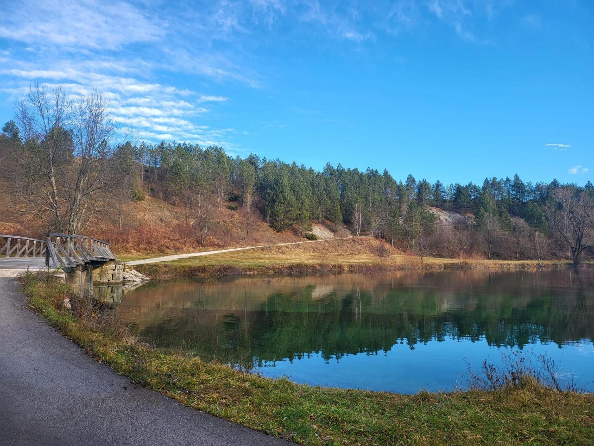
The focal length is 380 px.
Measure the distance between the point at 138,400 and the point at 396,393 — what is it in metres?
5.87

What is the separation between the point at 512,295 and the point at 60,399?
30.4 meters

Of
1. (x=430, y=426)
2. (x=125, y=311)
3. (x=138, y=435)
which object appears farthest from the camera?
(x=125, y=311)

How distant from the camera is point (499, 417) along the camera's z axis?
19.5 ft

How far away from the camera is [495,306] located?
23.5m

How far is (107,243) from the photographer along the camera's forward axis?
31.1 m

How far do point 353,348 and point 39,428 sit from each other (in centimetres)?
1085

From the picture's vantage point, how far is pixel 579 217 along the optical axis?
68.9 metres

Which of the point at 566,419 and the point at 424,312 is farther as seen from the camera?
the point at 424,312

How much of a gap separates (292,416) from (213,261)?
3518 centimetres

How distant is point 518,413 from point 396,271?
44.7m

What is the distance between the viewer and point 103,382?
5883mm

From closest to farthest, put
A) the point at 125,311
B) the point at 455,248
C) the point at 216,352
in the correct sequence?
the point at 216,352, the point at 125,311, the point at 455,248

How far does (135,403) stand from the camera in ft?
17.4

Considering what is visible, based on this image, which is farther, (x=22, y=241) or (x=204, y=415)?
(x=22, y=241)

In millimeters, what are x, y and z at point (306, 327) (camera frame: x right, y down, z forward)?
(417, 4654, 16953)

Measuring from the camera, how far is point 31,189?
26.9 metres

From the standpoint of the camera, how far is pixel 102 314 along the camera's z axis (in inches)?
608

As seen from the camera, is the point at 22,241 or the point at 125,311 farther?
the point at 22,241

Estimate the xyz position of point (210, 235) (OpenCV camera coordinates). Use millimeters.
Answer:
(-13015, 1891, 56969)

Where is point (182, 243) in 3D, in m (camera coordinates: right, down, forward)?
(-15.22, 2.70, 50.53)

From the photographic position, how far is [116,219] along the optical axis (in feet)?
128

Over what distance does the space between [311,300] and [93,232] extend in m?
31.0
